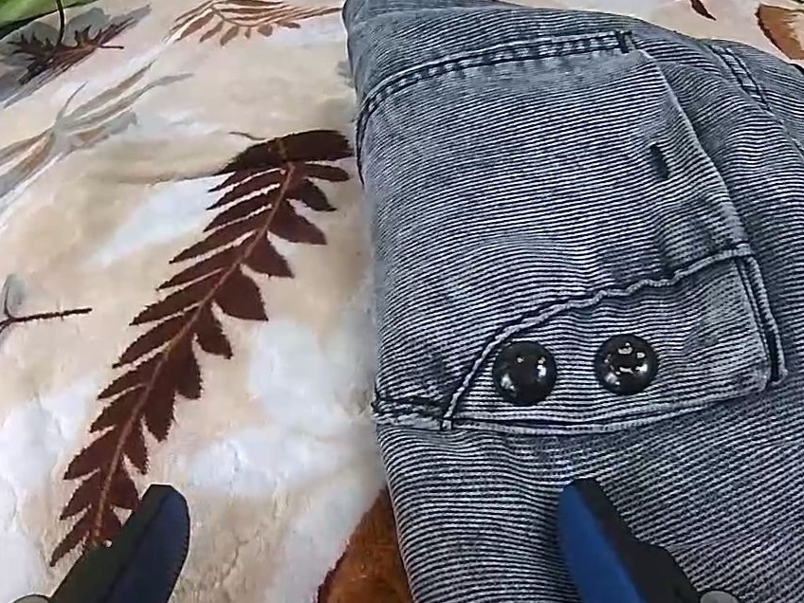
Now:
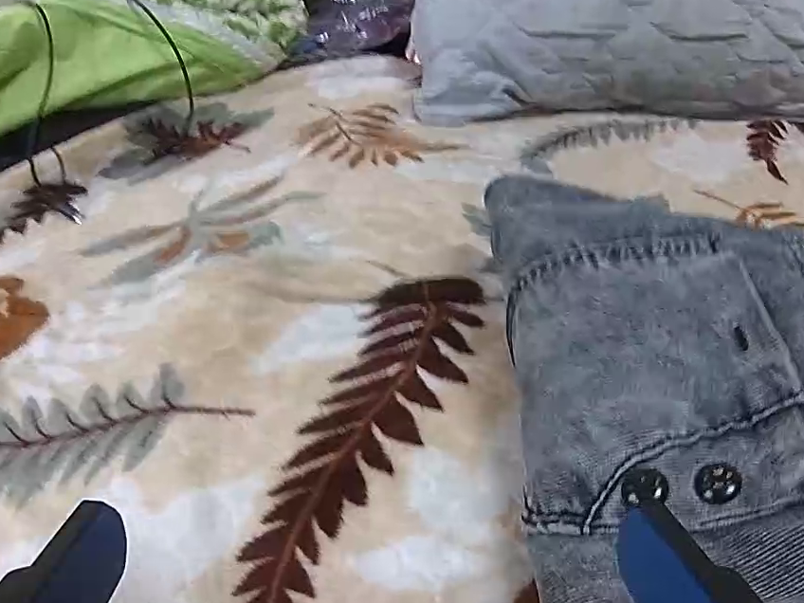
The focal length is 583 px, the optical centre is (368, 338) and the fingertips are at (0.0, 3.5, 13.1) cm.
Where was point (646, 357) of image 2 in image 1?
[528, 189]
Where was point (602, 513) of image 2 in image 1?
[467, 402]
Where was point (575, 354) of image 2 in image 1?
[433, 187]
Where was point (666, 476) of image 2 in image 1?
[553, 353]
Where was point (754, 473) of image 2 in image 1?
[676, 353]
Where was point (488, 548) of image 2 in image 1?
[342, 436]
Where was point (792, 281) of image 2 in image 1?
[727, 91]
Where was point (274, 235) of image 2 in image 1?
[130, 123]
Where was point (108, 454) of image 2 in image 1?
out of view
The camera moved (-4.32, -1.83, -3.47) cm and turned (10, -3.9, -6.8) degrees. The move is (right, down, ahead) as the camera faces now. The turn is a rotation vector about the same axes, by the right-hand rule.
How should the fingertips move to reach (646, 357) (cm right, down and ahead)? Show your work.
In image 1: (528, 189)
Lens distortion: too large to triangulate
Estimated depth: about 18.3 cm
Right of the camera: about 9.5 cm
Down from the camera: about 0.7 cm
From the fingertips = (right, down, depth) - fingertips = (9.5, 0.7, 18.3) - (0.0, 3.5, 13.1) = (9.5, -2.8, 5.2) cm
Would the fingertips close on that exact spot? no
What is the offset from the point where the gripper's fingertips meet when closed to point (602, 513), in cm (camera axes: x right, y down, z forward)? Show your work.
In image 1: (467, 402)
Lens distortion: too large to triangulate
Estimated depth: about 16.2 cm
Right of the camera: about 7.1 cm
Down from the camera: about 5.3 cm
From the fingertips = (right, down, depth) - fingertips = (7.1, 5.3, 16.2) - (0.0, 3.5, 13.1) = (7.1, 1.8, 3.1) cm
Would the fingertips close on that exact spot? no
